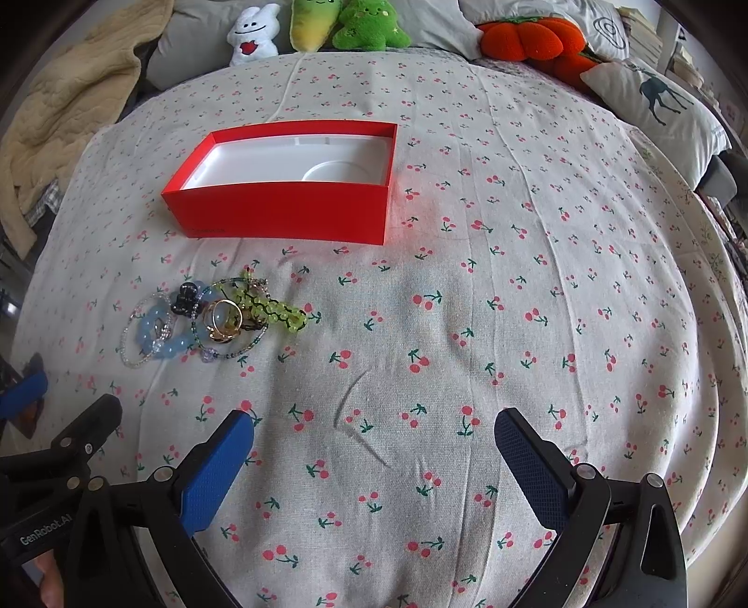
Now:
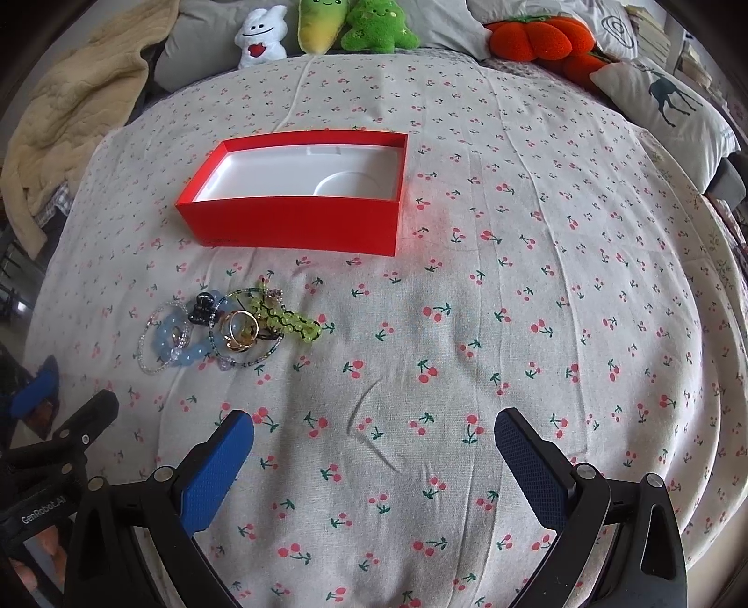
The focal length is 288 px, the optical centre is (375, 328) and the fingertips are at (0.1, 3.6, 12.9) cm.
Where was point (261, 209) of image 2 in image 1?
[247, 196]
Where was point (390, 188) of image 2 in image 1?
[379, 175]
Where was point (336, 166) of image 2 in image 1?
[324, 156]
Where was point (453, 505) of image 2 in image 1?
[450, 502]
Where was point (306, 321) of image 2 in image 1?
[291, 310]
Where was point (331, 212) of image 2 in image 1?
[319, 197]
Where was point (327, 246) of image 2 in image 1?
[314, 235]
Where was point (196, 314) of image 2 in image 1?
[179, 305]
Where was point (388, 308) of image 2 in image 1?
[376, 297]
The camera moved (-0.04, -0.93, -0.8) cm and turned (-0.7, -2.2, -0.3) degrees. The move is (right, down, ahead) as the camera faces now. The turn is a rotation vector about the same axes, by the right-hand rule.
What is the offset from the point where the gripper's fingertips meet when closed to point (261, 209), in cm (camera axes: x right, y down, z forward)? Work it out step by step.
In image 1: (247, 196)
Lens distortion: too large to triangulate
Depth ~ 17.8 cm
Right of the camera ~ -8.0 cm
Down from the camera ~ -8.3 cm
Offset = (right, down, depth) - fingertips = (-8.0, -8.3, 17.8) - (0.1, 3.6, 12.9) = (-8.1, -11.9, 4.9) cm
Would the fingertips close on that exact spot? no
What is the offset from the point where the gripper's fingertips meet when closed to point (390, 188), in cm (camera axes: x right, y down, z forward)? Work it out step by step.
In image 1: (379, 175)
Lens distortion: too large to triangulate
Depth ~ 19.1 cm
Right of the camera ~ 1.1 cm
Down from the camera ~ -10.2 cm
Offset = (right, down, depth) - fingertips = (1.1, -10.2, 19.1) - (0.1, 3.6, 12.9) = (1.0, -13.8, 6.2) cm
Would the fingertips close on that exact spot? no
